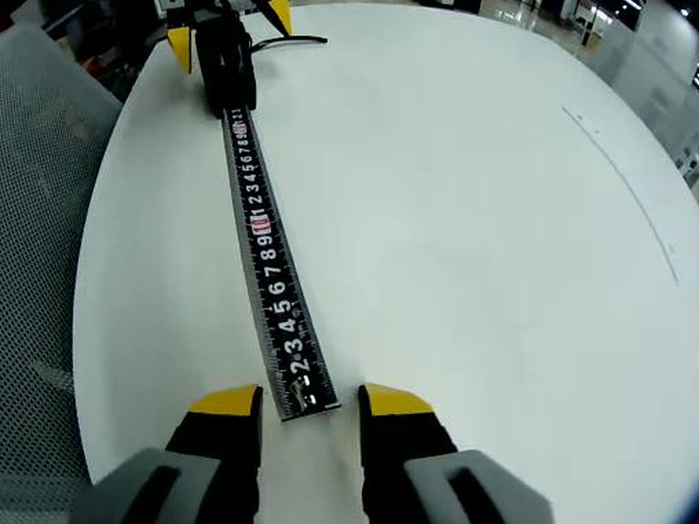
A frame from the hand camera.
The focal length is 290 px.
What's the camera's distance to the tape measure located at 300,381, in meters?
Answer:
0.122 meters
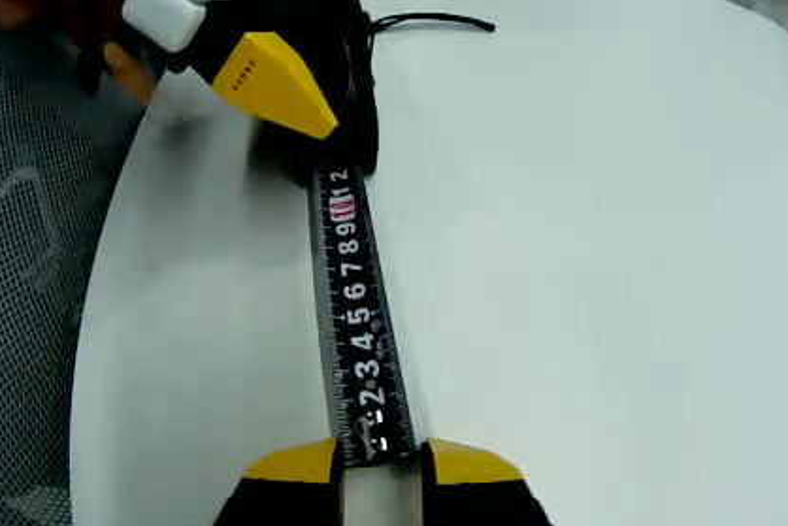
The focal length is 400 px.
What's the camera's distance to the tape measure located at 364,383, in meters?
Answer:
0.124 meters
